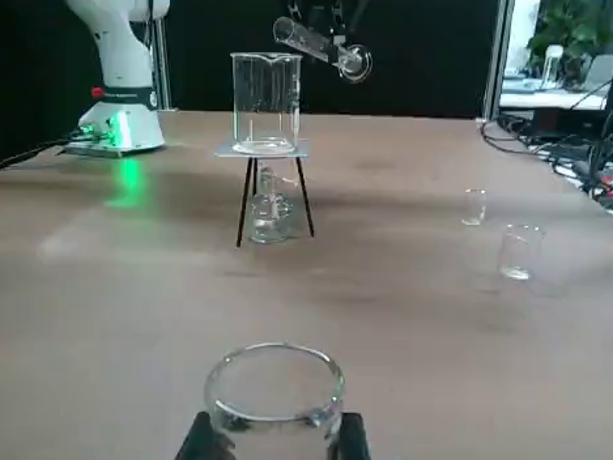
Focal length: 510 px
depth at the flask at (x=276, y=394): 141 millimeters
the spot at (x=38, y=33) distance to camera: 1176 millimeters
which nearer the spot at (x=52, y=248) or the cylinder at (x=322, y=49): The spot at (x=52, y=248)
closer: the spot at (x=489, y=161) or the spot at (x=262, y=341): The spot at (x=262, y=341)
